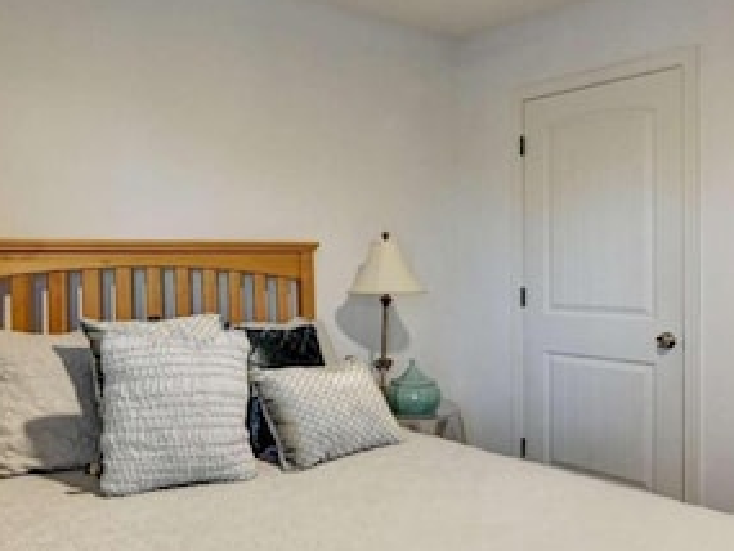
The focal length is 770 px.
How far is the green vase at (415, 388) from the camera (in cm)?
313.5
